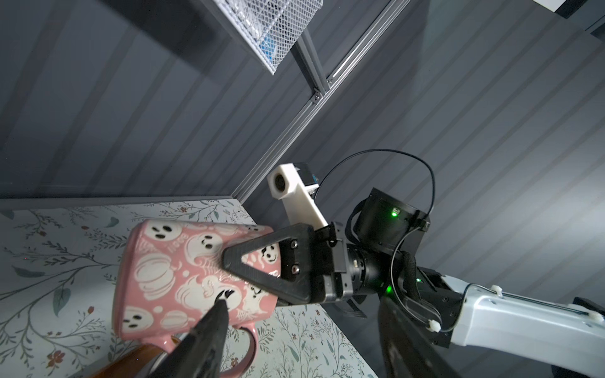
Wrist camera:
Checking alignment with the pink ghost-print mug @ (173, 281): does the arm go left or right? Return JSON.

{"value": "left"}

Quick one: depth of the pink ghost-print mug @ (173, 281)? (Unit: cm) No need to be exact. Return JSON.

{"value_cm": 15}

